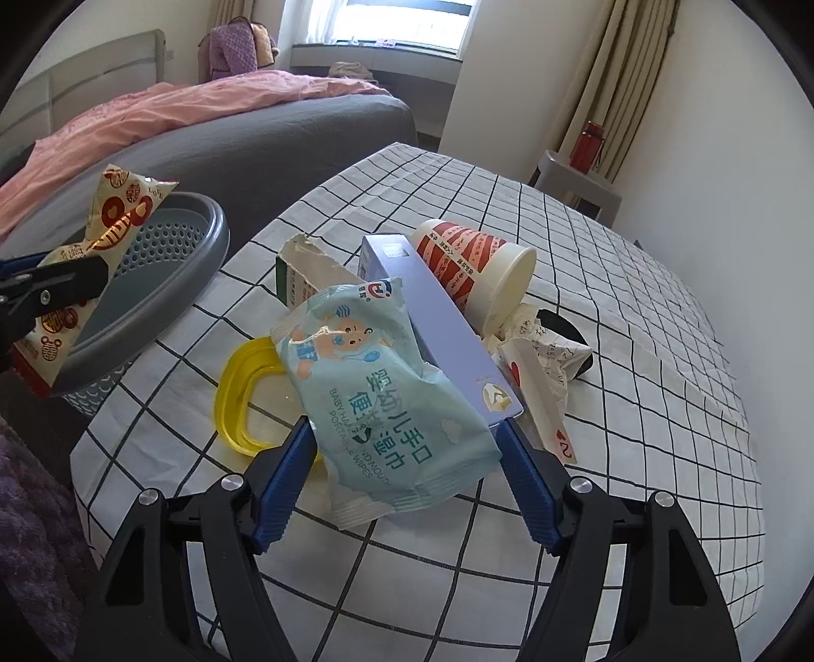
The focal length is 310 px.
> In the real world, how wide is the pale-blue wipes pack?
about 52 mm
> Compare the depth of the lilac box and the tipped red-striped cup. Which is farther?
the tipped red-striped cup
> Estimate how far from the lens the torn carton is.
about 163 mm
